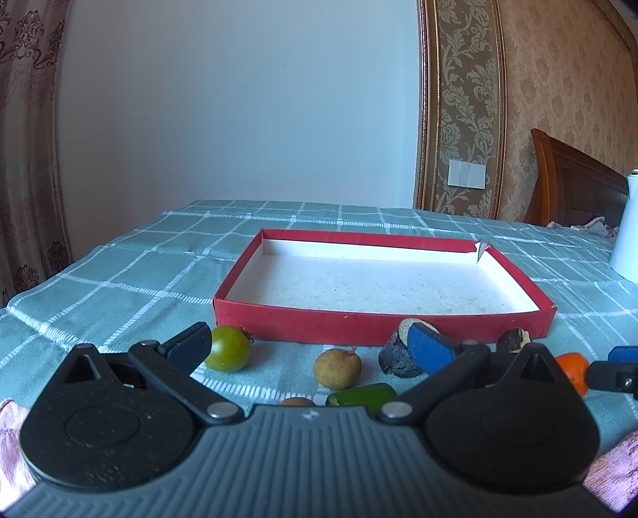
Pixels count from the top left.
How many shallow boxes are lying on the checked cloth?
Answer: There is one shallow box on the cloth.
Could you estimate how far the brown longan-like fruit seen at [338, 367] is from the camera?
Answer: 0.176 m.
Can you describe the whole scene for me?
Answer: A black gripper is in front of a bed covered with a checked cloth, where a shallow open box sits with several fruit-like and vegetable-like items in front of it. Behind the bed are a plain pale wall, a patterned wall panel and a dark wooden headboard, with a curtain on the left.
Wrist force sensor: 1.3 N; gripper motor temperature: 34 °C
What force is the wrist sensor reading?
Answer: 1.3 N
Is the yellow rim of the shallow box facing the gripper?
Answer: The rim of the shallow box is red, not yellow, and its near side faces the gripper.
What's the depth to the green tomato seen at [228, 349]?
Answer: 0.183 m.
